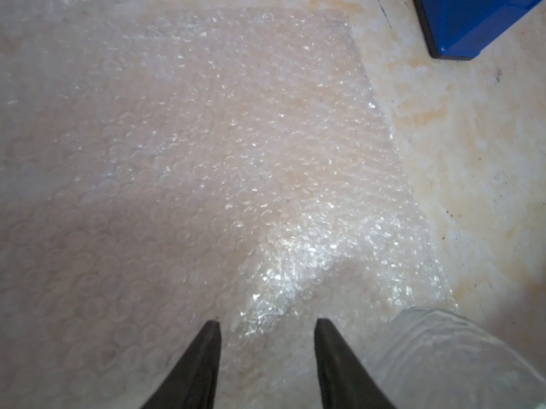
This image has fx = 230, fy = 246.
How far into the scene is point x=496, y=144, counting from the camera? 24.3 cm
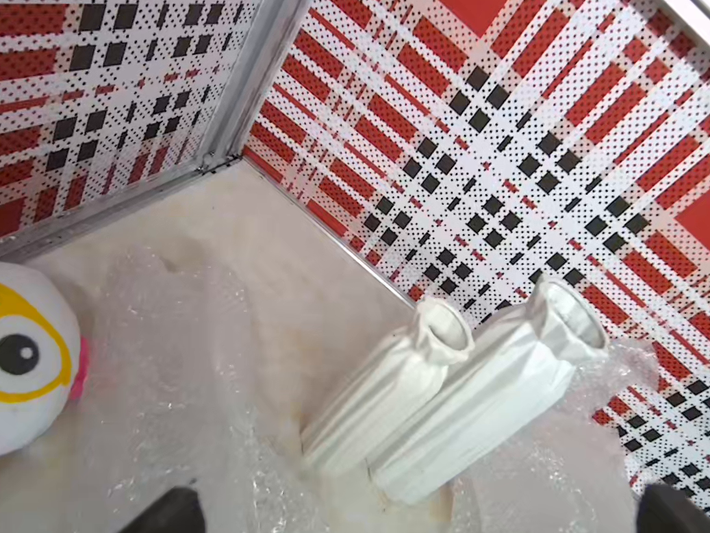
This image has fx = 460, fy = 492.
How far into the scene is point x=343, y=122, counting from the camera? 59.8 cm
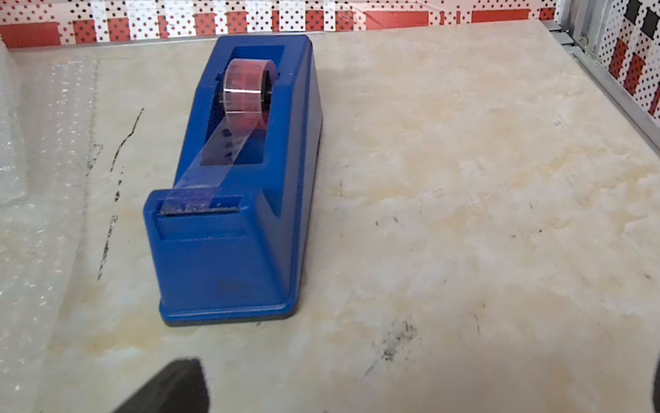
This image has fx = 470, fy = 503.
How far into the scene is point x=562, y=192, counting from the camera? 28.5 cm
